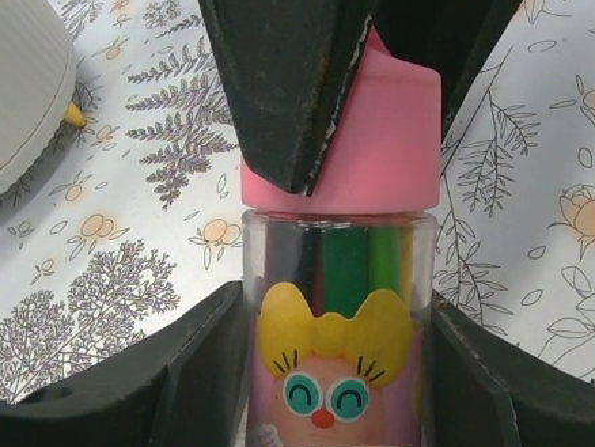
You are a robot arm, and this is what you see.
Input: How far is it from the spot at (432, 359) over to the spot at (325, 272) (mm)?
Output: Around 32 mm, point to point.
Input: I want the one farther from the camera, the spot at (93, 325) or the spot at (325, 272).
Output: The spot at (93, 325) is the more distant one.
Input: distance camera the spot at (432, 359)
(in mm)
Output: Roughly 111 mm.
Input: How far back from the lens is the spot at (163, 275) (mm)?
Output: 209 mm or so.
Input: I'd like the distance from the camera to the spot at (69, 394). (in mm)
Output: It's 75 mm away.
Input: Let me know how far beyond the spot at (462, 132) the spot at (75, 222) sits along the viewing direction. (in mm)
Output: By about 43 mm.
